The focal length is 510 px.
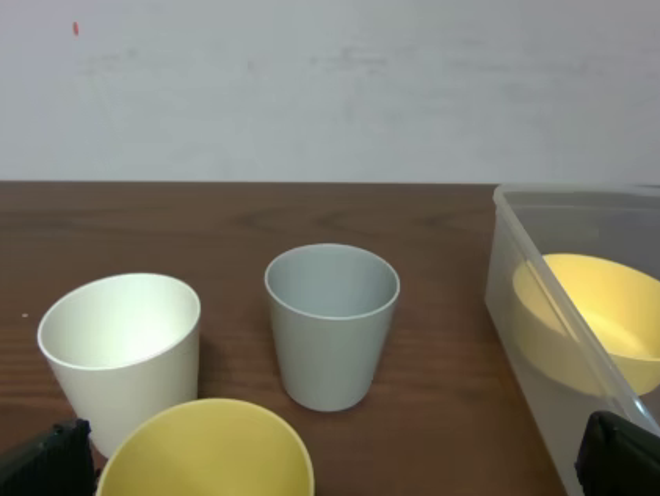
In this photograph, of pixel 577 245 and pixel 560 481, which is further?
pixel 577 245

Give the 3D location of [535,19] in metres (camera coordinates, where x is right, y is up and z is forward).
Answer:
(0.209, 0.232, 0.522)

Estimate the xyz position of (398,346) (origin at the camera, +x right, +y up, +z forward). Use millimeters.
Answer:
(50, -71, 368)

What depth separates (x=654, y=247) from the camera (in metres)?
0.396

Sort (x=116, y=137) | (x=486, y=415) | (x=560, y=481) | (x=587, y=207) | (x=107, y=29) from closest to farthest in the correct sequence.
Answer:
(x=560, y=481)
(x=486, y=415)
(x=587, y=207)
(x=107, y=29)
(x=116, y=137)

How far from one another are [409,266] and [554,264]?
12.5 cm

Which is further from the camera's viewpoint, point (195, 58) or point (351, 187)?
point (351, 187)

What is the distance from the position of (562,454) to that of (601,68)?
22.61 inches

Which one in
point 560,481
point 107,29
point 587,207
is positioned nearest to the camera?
point 560,481

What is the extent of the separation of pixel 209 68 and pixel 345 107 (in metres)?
0.149

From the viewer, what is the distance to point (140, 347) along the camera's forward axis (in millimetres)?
299

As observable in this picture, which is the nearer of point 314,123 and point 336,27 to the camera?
point 336,27

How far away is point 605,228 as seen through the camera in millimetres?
389

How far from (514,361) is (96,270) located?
344 mm

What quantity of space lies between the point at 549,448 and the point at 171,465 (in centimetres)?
21.0

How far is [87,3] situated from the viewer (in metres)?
0.491

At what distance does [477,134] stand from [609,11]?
0.172 meters

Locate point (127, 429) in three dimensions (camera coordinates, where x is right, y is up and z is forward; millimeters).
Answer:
(-103, -92, 254)

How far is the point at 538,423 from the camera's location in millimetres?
305

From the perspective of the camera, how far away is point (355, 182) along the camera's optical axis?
60.8 cm

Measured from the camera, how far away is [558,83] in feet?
1.828

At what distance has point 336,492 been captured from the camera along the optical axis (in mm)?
266

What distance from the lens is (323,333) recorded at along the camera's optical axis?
0.265 metres
